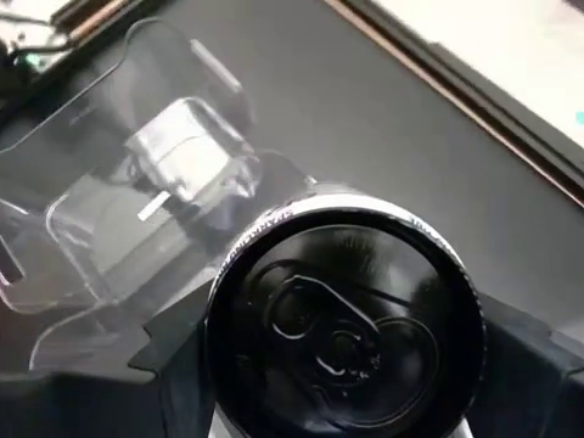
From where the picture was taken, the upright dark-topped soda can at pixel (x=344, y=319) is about 0.077 m away.
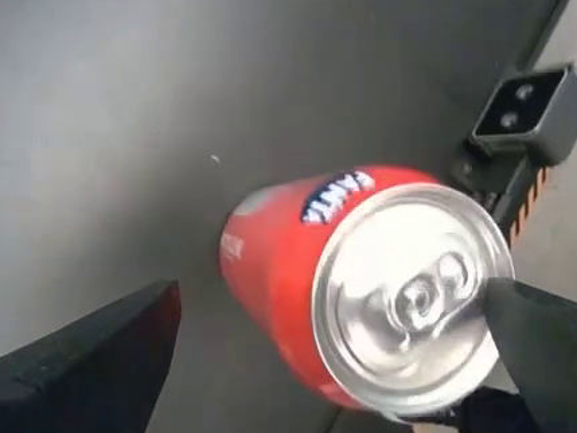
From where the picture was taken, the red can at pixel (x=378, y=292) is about 0.100 m away.
